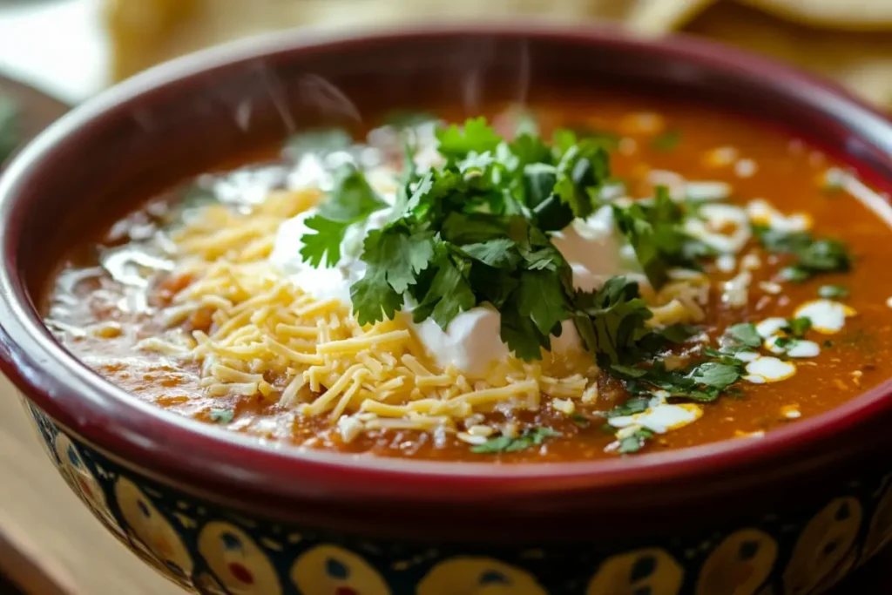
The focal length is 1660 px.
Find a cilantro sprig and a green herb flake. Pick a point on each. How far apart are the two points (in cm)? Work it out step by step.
Cilantro sprig: pixel (480, 238), depth ≈ 29.0 cm
Green herb flake: pixel (806, 253), depth ≈ 33.4 cm
Offset across the image ≈ 6.6 cm
Depth offset = 33.4 − 29.0 = 4.4 cm
Total distance = √(offset across the image² + depth offset²) = √(6.6² + 4.4²) = 7.9 cm
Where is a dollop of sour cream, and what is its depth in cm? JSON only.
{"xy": [473, 323], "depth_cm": 28.3}
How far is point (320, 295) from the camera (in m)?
0.300
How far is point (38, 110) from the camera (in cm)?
43.0
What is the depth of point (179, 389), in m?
0.286
